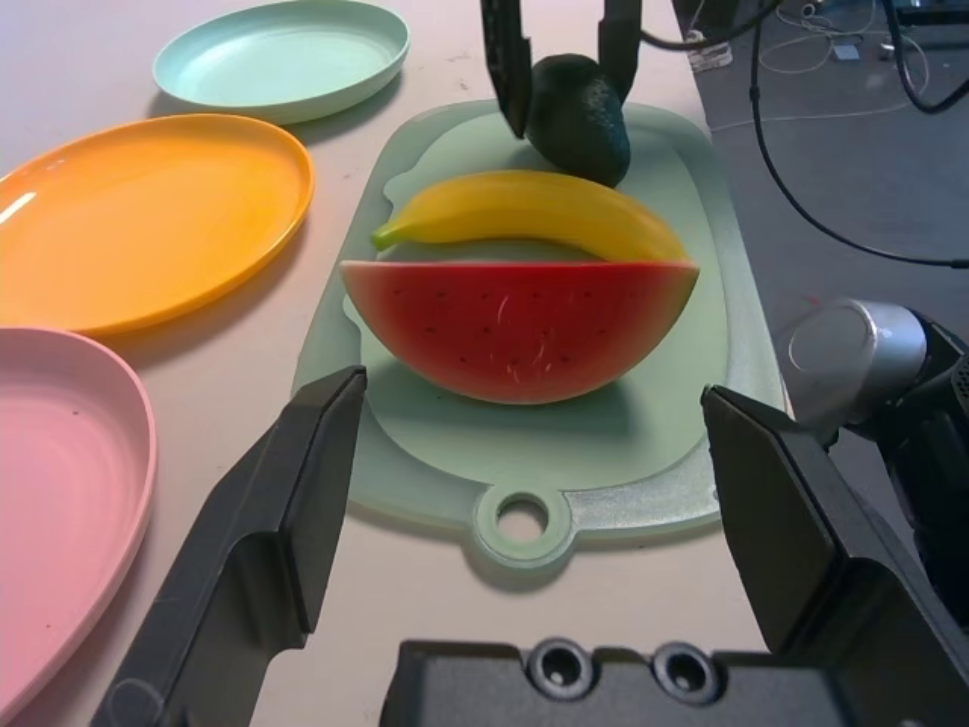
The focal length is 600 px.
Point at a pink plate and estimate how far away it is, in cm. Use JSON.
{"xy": [79, 446], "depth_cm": 24.7}
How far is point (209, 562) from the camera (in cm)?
7.4
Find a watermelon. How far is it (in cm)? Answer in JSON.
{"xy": [495, 332], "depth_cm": 22.3}
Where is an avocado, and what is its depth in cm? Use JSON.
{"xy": [577, 127], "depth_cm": 33.8}
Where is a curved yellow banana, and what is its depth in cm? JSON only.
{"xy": [539, 205], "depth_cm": 31.7}
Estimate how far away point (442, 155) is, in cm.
38.9
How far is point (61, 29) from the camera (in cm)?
58.1
